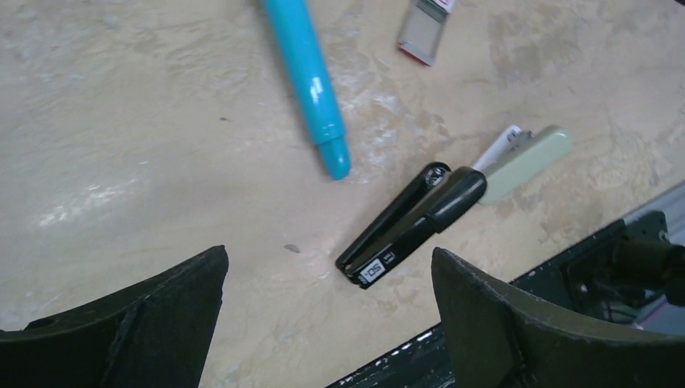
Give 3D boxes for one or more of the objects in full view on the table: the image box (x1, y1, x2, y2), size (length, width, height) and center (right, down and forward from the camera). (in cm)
1. black stapler: [335, 126, 572, 289], [25.2, 5.4, 7.3], [10.6, -0.1, 32.7] cm

